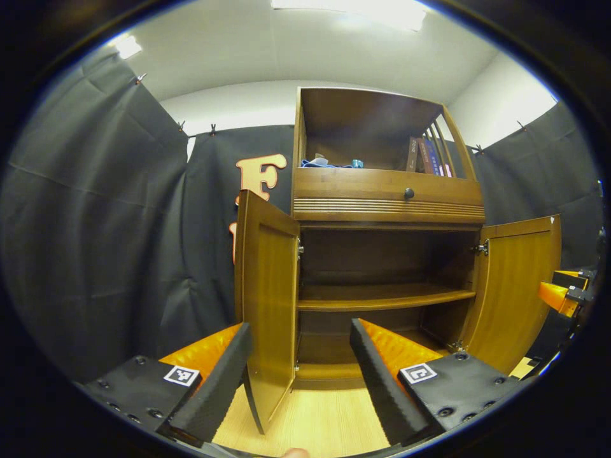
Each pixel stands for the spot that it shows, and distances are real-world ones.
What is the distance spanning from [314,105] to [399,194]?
0.538 meters

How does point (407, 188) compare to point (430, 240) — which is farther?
point (430, 240)

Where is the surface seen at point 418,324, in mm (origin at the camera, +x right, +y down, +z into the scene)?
(517, 487, 724)

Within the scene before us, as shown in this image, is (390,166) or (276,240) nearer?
(276,240)

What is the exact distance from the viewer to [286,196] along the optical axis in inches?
39.29

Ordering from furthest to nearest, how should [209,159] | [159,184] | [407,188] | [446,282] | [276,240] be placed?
[209,159], [159,184], [446,282], [407,188], [276,240]

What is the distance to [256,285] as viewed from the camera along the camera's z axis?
0.230 metres

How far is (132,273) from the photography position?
0.571 metres

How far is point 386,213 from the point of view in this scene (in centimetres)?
42.9

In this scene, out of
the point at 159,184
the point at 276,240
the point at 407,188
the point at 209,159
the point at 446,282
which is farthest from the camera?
the point at 209,159

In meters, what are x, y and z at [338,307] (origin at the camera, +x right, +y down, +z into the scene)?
(0.076, 0.203, 0.428)

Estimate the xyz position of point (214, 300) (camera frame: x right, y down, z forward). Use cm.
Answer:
(-47.4, 42.7, 93.3)

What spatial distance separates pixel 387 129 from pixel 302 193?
65.6 cm

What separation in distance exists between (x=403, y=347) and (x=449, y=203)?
18.94 inches

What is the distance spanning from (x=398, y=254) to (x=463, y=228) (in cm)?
38.8

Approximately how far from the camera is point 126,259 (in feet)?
1.796

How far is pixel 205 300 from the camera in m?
0.900

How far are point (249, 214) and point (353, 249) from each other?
639mm

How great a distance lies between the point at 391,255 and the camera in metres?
0.786

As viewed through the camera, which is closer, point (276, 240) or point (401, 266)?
point (276, 240)

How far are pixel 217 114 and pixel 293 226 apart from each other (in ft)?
4.745

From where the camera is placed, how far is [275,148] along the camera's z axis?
104.1 centimetres

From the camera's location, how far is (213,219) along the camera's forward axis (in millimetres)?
993
